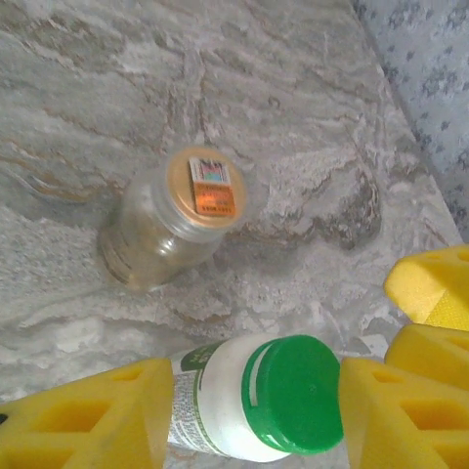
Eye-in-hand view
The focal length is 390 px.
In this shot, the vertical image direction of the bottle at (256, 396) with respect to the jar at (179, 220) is down.
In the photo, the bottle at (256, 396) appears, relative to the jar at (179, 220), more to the right.
